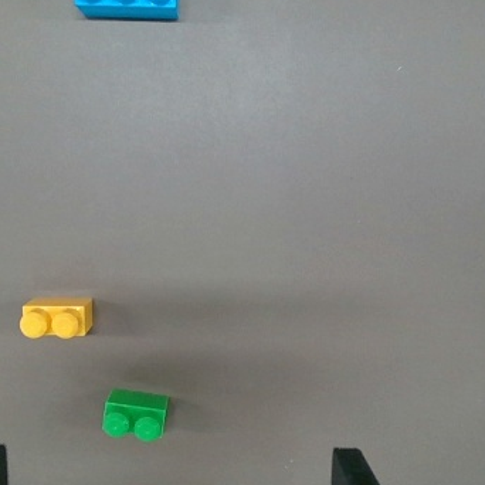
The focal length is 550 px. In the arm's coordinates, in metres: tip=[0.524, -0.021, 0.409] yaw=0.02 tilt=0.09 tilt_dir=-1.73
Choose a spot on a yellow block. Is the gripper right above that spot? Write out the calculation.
Yellow block: at (63, 316)
Where the gripper would land: (203, 241)
Error right in the image ≈ -0.134 m
Error up in the image ≈ -0.061 m
Image right, in the arm's axes = (cos(yaw), sin(yaw)) = (cos(0.02), sin(0.02)) = (1.000, 0.020)
Image up, in the arm's axes = (-sin(yaw), cos(yaw)) = (-0.020, 1.000)
Move = error right × image right + error up × image up = -0.134 × (1.000, 0.020) + (-0.061) × (-0.020, 1.000) = (-0.133, -0.064) m
Goal = tip + move = (0.524, -0.021) + (-0.133, -0.064) = (0.391, -0.085) m
Length of the move = √((-0.133)² + (-0.064)²) = 0.148 m
Lined up (within 0.02 m)? 0.148 ≥ 0.02, so no
